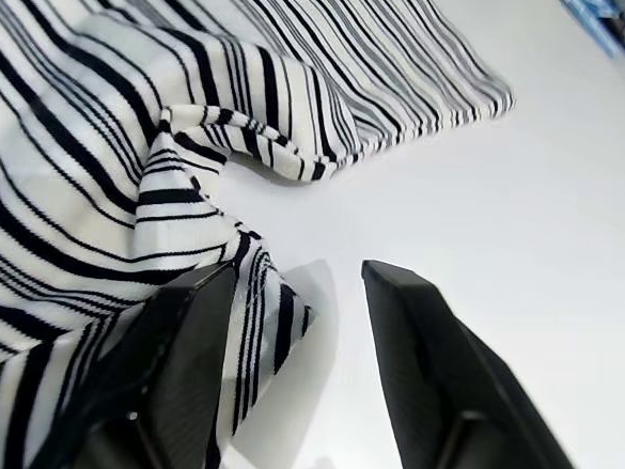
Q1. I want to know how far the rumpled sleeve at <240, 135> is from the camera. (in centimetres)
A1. 12.2 centimetres

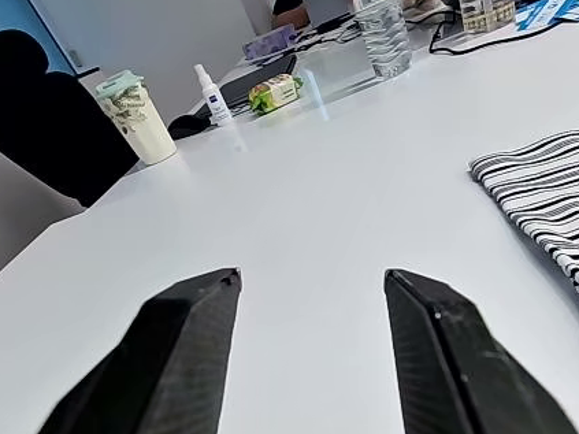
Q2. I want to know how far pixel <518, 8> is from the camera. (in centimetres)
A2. 70.6 centimetres

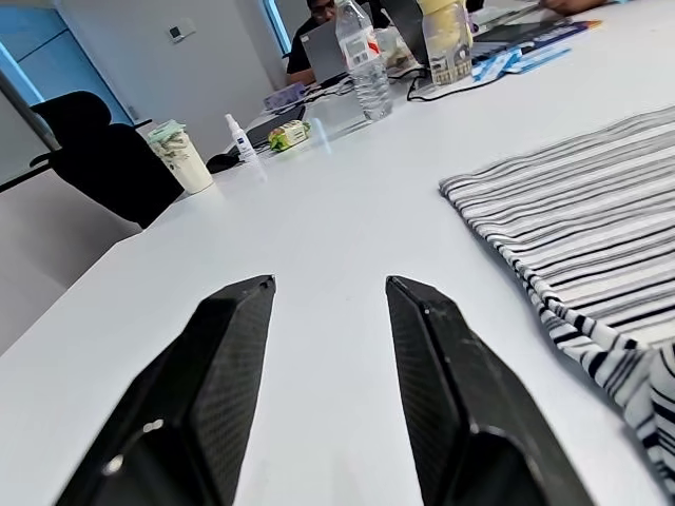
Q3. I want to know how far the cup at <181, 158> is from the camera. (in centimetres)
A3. 75.4 centimetres

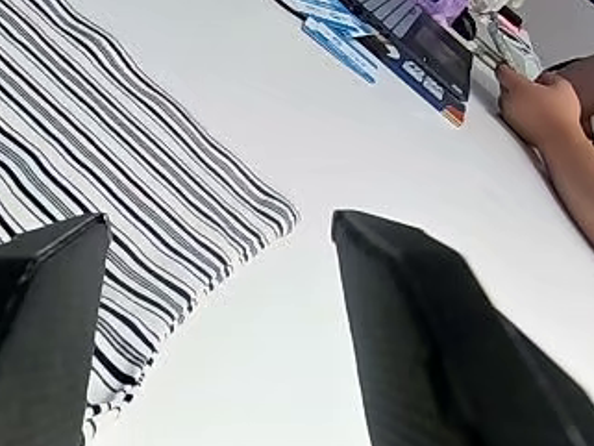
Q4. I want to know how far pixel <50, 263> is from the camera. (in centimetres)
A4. 7.3 centimetres

